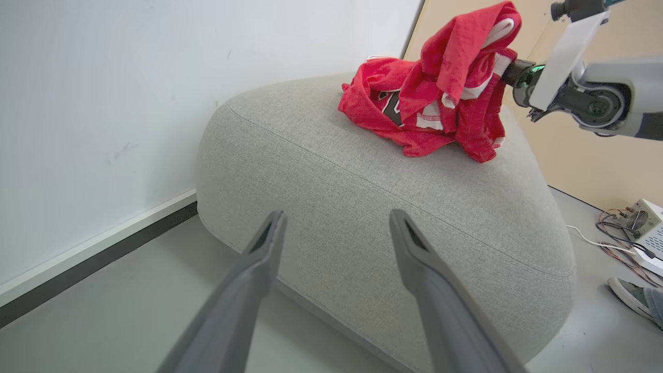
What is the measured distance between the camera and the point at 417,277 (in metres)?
0.079

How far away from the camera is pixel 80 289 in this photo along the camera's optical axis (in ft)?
1.327

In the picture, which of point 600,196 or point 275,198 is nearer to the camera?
point 275,198

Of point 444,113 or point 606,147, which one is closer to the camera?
point 444,113

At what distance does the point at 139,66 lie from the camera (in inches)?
13.90

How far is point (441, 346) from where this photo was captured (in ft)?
0.205

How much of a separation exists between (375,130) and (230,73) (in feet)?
1.141

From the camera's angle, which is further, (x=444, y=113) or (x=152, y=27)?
(x=152, y=27)

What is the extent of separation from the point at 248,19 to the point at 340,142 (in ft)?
1.154

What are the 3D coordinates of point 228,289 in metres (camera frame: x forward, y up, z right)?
(0.069, -0.025, -0.028)

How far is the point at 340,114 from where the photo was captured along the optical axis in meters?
0.362

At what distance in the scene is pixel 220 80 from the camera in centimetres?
48.8

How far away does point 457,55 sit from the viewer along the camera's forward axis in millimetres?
236

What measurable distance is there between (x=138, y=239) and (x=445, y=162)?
0.564 metres

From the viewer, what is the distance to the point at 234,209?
378 mm

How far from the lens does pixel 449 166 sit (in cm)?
32.6

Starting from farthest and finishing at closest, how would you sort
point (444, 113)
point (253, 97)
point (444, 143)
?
point (253, 97)
point (444, 143)
point (444, 113)

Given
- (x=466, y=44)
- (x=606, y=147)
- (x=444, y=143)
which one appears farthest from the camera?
(x=606, y=147)

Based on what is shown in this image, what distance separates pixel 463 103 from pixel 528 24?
3.985 feet

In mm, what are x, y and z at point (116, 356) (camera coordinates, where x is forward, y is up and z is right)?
(353, -235, -315)

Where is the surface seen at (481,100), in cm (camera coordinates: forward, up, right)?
(28.0, 11.1, 17.1)

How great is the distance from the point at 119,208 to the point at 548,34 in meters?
1.616

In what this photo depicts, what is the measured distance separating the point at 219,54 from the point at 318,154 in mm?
315
